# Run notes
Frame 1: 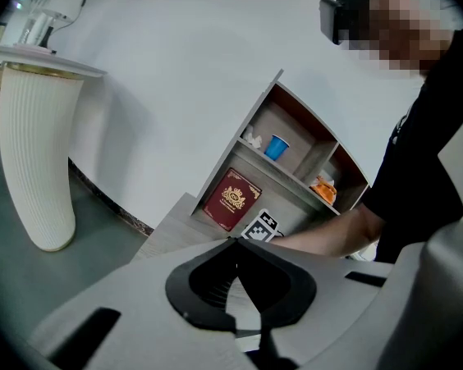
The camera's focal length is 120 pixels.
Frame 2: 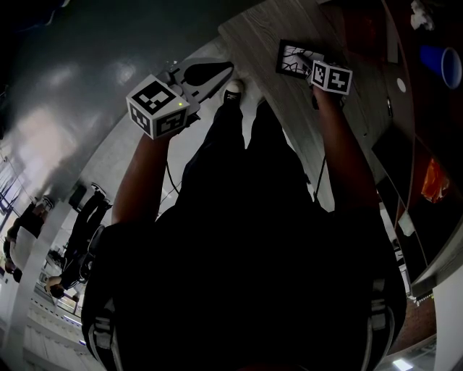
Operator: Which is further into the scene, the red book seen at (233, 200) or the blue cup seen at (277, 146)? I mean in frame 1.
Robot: the red book
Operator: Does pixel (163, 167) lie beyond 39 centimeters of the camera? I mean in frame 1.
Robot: yes
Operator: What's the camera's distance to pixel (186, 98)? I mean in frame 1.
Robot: 43.0 centimeters
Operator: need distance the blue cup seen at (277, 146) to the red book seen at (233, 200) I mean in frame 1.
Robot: 26.2 centimeters
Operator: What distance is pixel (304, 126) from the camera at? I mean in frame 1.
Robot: 44.7 centimeters
